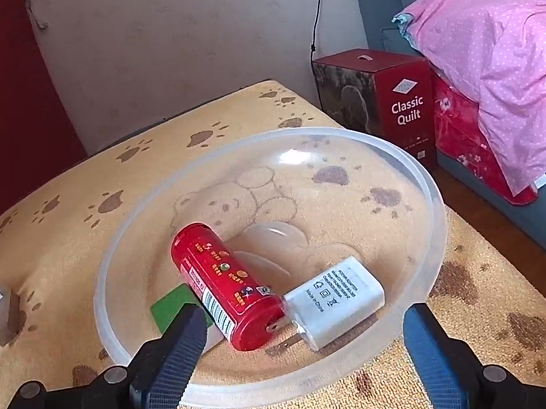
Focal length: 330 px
> For the white plug-in charger at (336, 301), is its width over 0.6 inches?
Yes
> Please give distance of the red cylindrical can at (224, 285) from the white plug-in charger at (336, 301). Report lengths in inches.
2.3 inches
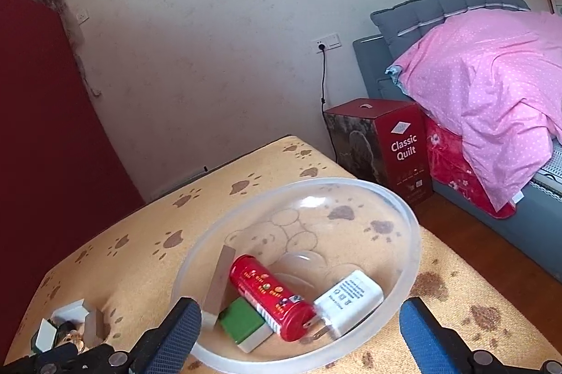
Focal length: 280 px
> For the red tin at (271, 296), is its width over 2 inches?
No
> Please give distance of the tan block at (218, 289) from the green block at (243, 324). Report lengths in inches.
1.6 inches
